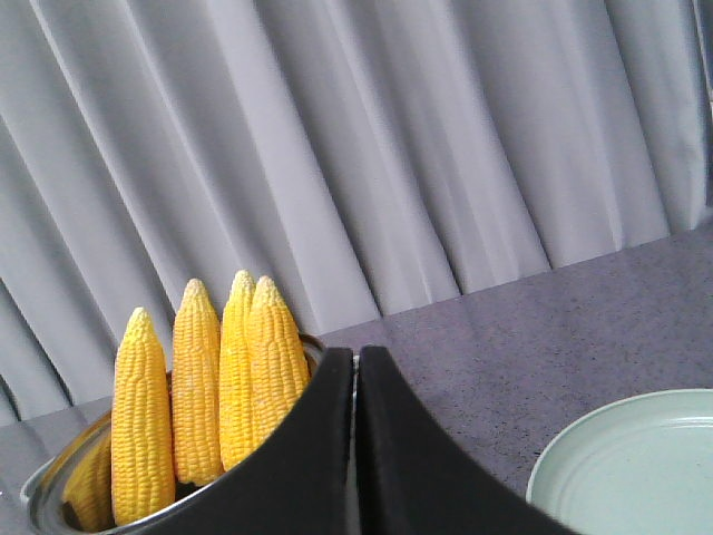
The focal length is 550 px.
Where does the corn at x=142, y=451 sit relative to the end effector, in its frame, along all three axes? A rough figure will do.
Left: 169 millimeters, then down: 241 millimeters, then forward: 260 millimeters.
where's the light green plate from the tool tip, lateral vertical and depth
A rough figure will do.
Right: 189 millimeters, then down: 208 millimeters, then forward: 199 millimeters.
